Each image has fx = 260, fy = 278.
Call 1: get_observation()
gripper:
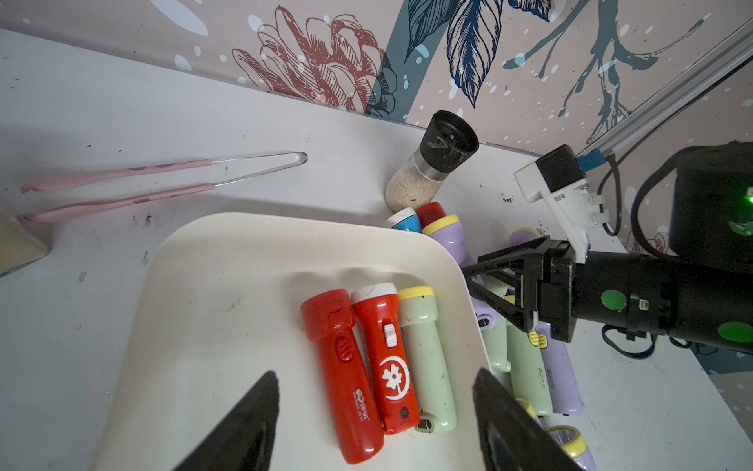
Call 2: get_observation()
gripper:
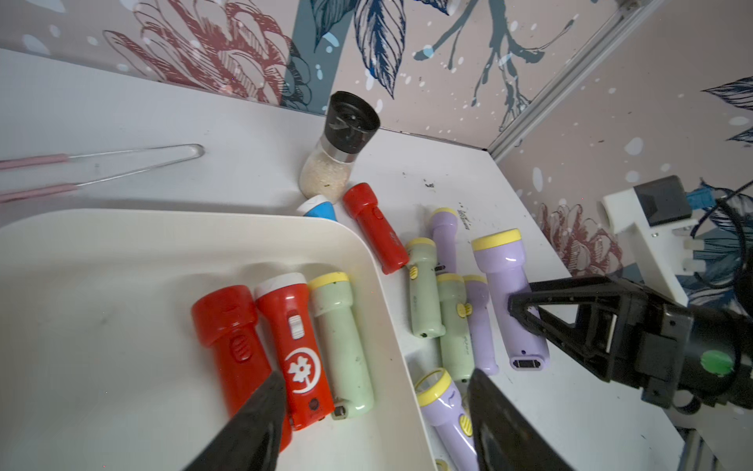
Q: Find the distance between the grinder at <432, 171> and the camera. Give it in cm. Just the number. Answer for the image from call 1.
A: 31.1
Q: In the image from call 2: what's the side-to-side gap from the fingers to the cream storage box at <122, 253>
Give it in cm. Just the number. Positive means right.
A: -19.2
